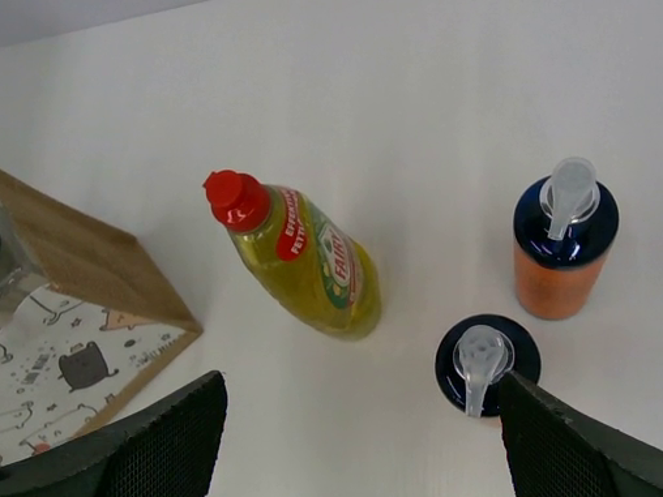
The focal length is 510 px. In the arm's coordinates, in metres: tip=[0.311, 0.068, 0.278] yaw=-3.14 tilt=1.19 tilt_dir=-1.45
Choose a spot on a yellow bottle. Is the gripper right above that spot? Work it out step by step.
Yellow bottle: at (319, 273)
Where the gripper would land: (458, 436)
Gap right in the image ≈ -0.071 m
Gap up in the image ≈ 0.094 m
Image right, in the arm's axes = (cos(yaw), sin(yaw)) = (cos(-3.14), sin(-3.14)) = (-1.000, -0.002)
Image up, in the arm's axes = (-sin(yaw), cos(yaw)) = (0.002, -1.000)
Move = gap right × image right + gap up × image up = -0.071 × (-1.000, -0.002) + 0.094 × (0.002, -1.000) = (0.071, -0.094) m
Goal = tip + move = (0.311, 0.068) + (0.071, -0.094) = (0.382, -0.026) m
Length of the move = √(0.071² + (-0.094)²) = 0.118 m
Lined up (within 0.02 m)? 0.118 ≥ 0.02, so no
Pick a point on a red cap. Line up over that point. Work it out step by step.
Red cap: at (240, 204)
Where the gripper would land: (458, 436)
Gap right in the image ≈ -0.084 m
Gap up in the image ≈ 0.103 m
Image right, in the arm's axes = (cos(yaw), sin(yaw)) = (cos(-3.14), sin(-3.14)) = (-1.000, -0.002)
Image up, in the arm's axes = (-sin(yaw), cos(yaw)) = (0.002, -1.000)
Move = gap right × image right + gap up × image up = -0.084 × (-1.000, -0.002) + 0.103 × (0.002, -1.000) = (0.084, -0.103) m
Goal = tip + move = (0.311, 0.068) + (0.084, -0.103) = (0.395, -0.035) m
Length of the move = √(0.084² + (-0.103)²) = 0.133 m
Lined up already (within 0.02 m)? 0.133 ≥ 0.02, so no
